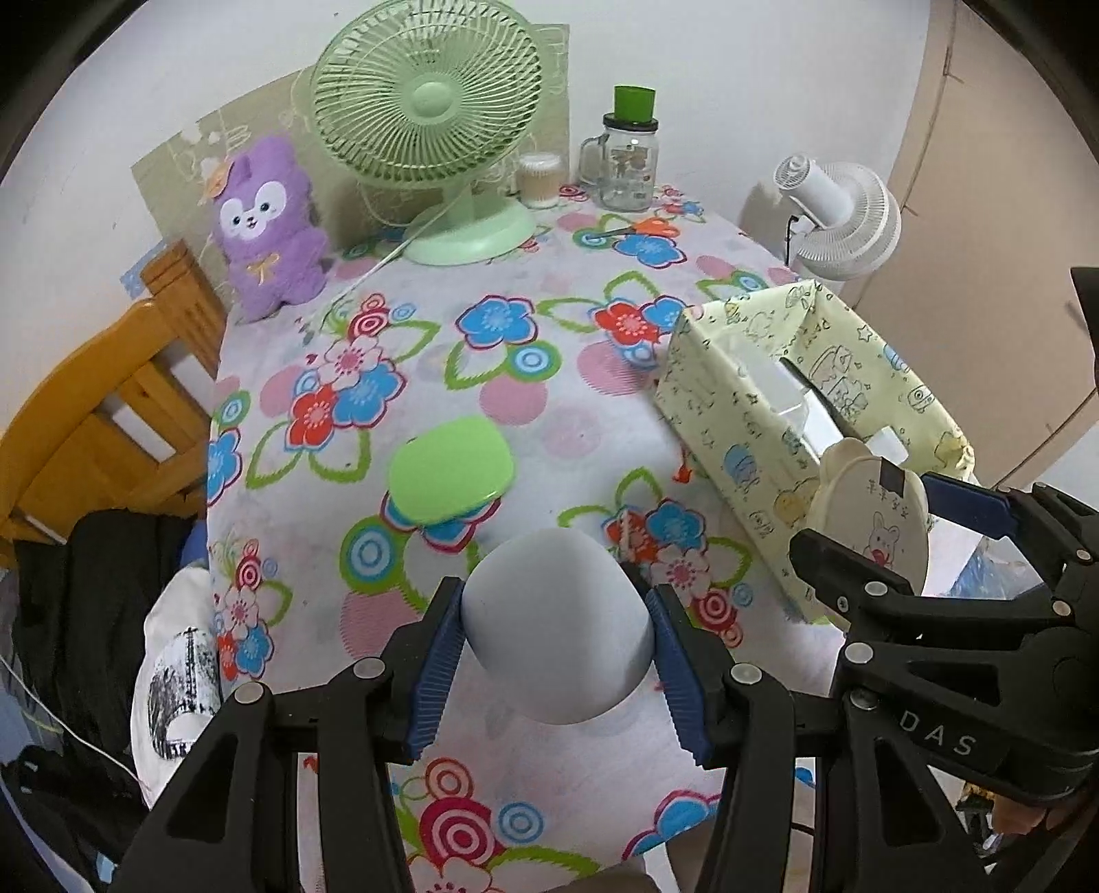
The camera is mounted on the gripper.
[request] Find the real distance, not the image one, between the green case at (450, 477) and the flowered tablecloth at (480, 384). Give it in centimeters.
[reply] 9.2
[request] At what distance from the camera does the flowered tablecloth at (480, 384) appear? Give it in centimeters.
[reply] 34.2
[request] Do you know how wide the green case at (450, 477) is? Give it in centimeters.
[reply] 9.4
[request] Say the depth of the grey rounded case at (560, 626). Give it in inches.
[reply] 4.0
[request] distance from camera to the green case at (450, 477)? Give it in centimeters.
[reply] 29.4
